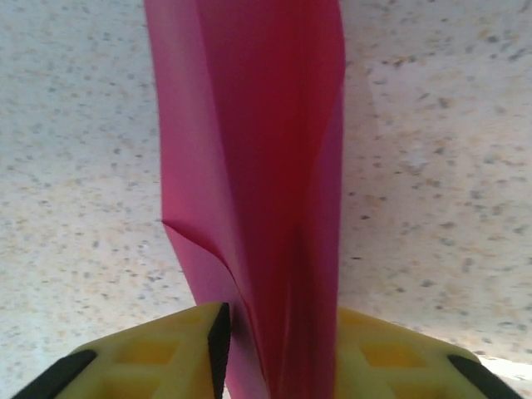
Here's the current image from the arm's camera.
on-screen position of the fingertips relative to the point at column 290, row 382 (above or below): above
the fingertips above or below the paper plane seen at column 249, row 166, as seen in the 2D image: below
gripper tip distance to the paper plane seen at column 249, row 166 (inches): 2
